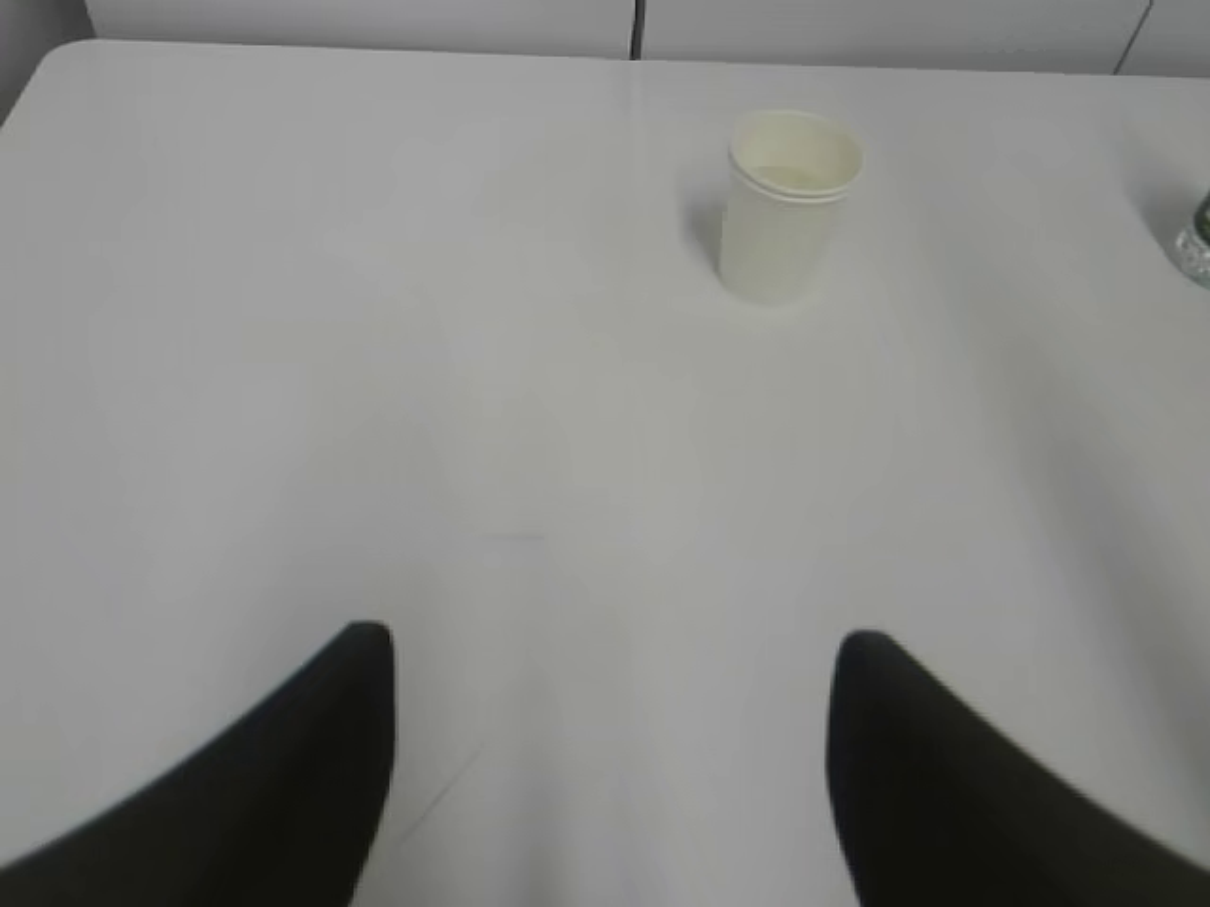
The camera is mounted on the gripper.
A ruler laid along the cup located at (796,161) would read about 10 centimeters.
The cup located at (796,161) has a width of 6 centimeters.
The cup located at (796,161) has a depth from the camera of 49 centimeters.
